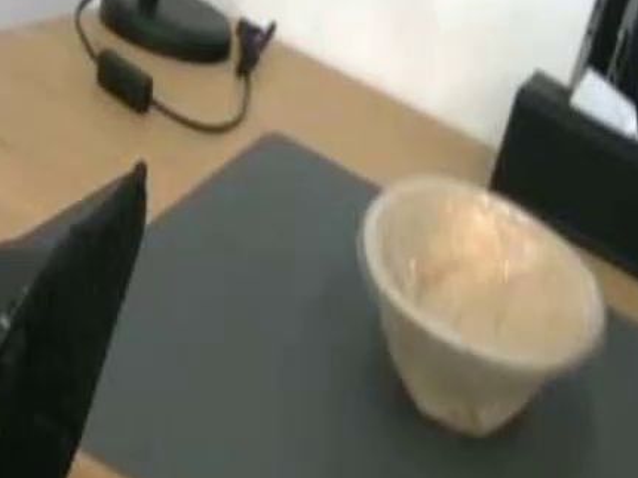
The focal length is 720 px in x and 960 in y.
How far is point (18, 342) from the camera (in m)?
0.088
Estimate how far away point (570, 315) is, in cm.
46.4
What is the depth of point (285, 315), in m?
0.474
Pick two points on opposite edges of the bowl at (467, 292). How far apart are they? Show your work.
Real size ≈ 14.9 cm
Edges: (383, 188), (543, 387)
Size in the image = √((543 − 383)² + (387 − 188)²) = 255 px
